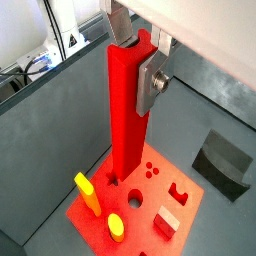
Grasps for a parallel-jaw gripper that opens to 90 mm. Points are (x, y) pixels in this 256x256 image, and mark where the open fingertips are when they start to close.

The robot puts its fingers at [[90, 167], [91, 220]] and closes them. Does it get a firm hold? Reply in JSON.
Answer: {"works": true}

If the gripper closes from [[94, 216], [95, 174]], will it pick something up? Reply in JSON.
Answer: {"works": true}

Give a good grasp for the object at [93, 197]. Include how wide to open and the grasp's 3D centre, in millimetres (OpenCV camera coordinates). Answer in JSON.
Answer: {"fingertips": [[79, 202], [95, 182]], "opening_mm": 39, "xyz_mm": [-71, 90, 296]}

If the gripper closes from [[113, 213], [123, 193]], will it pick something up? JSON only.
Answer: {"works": false, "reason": "finger_hits_object"}

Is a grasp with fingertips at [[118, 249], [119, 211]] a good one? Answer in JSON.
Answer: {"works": true}

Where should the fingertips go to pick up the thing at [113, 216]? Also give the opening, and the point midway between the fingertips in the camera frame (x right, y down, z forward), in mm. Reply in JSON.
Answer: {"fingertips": [[105, 234], [128, 225]], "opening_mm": 48, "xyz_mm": [-16, 151, 312]}

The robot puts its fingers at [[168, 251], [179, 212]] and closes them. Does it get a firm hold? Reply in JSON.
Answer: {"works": true}

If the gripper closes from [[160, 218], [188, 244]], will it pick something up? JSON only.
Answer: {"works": false, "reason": "finger_hits_object"}

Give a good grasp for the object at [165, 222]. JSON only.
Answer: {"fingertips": [[149, 211], [182, 237]]}

